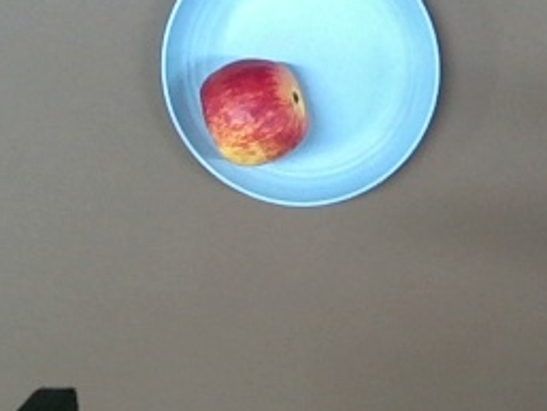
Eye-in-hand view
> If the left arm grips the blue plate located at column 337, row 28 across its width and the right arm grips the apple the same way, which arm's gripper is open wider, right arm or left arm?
Left arm.
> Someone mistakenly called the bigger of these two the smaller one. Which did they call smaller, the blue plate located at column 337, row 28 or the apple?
The blue plate.
